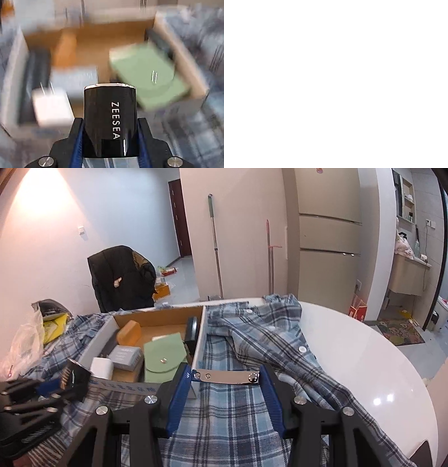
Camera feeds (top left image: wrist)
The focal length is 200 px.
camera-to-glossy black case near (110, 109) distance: 10.6cm
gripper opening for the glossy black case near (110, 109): 2.9cm
